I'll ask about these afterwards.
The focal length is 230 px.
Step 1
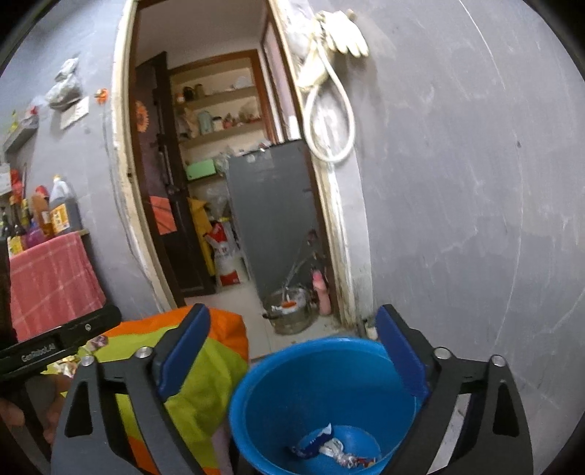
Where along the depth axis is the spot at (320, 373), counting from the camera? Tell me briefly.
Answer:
Roughly 36.4 cm from the viewpoint.
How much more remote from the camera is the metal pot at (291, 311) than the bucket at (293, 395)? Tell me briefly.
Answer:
Something like 62.9 cm.
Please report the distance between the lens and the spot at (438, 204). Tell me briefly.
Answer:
43.8 cm.
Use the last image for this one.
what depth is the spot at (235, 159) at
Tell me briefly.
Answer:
About 101.8 cm.
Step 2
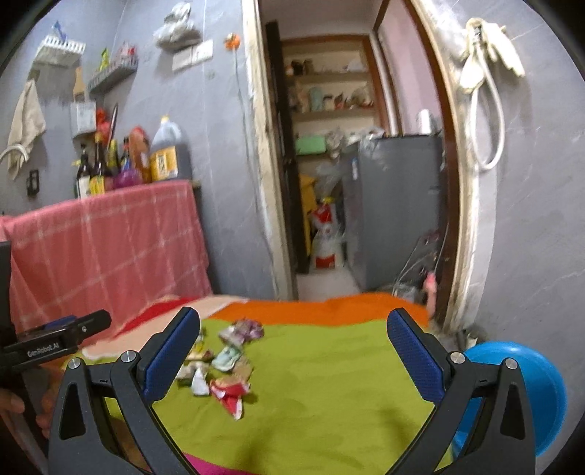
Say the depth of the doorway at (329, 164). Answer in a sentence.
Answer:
That's 167.4 cm.
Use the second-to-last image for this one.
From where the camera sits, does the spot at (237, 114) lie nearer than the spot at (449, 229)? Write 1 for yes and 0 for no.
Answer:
0
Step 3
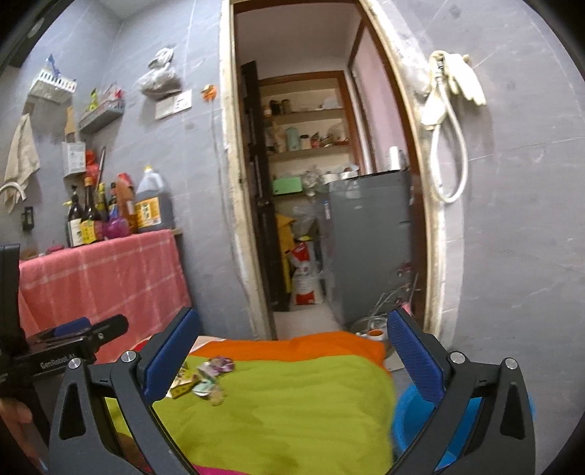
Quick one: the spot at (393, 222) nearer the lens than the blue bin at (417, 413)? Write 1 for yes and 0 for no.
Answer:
0
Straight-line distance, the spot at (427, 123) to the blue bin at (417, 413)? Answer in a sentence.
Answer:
I'd say 78.2 cm.
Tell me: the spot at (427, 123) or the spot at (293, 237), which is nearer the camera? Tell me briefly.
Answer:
the spot at (427, 123)
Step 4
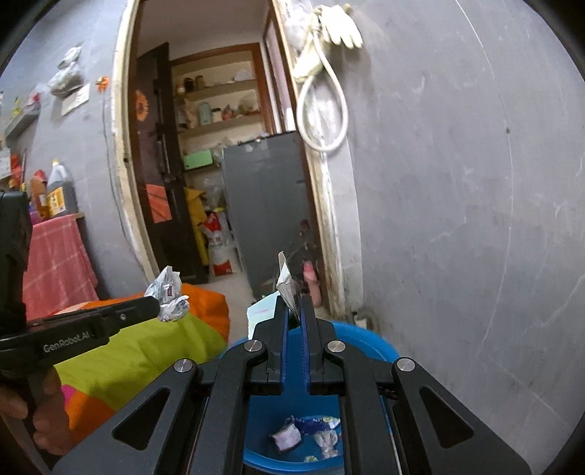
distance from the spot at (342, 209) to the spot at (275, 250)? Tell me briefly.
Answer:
Looks like 48.8 cm.
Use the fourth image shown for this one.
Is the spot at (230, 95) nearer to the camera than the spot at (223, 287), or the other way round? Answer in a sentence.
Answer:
It's the spot at (223, 287).
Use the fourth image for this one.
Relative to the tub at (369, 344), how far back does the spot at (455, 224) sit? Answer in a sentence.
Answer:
It's 7.6 cm deeper.
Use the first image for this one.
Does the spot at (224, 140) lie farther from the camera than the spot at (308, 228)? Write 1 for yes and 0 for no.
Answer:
1
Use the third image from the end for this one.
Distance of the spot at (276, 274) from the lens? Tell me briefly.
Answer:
Looks like 76.3 cm.
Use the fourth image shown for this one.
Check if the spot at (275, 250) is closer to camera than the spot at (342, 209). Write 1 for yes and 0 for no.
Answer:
0
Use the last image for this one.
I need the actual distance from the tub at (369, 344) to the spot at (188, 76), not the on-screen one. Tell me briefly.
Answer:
Best guess: 243.8 cm.
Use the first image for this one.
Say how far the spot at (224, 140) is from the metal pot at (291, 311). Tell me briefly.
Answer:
Best guess: 161.7 cm.
